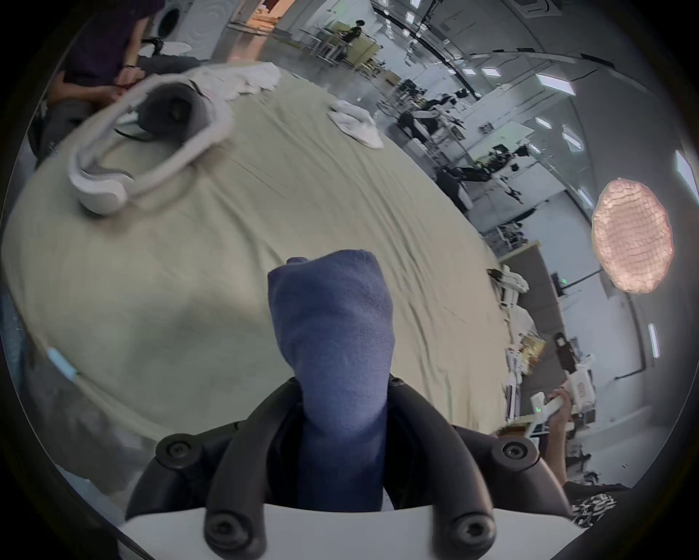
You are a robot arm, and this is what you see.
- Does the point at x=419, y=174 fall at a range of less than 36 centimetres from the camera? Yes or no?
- no
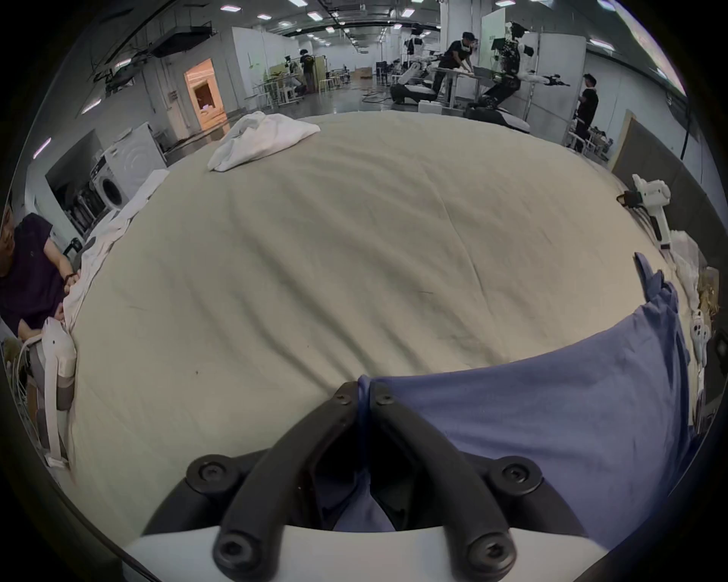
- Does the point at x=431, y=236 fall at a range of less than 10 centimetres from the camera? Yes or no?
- no
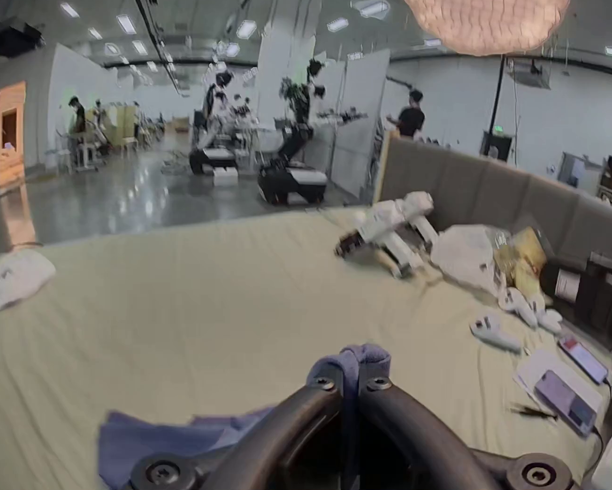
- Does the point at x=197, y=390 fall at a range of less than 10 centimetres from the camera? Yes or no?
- no
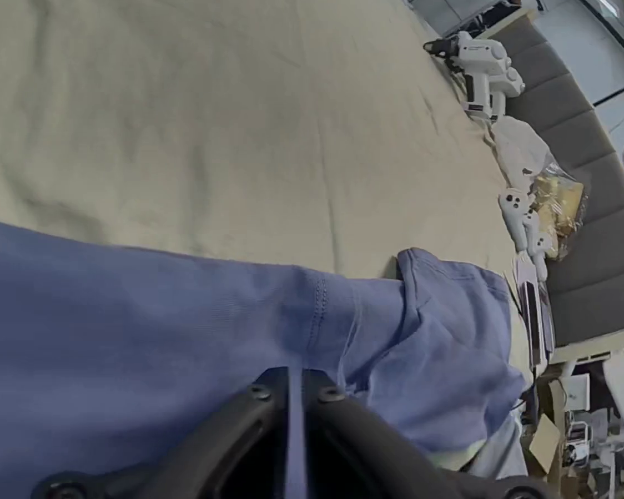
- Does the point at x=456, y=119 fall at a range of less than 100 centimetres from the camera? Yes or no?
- yes
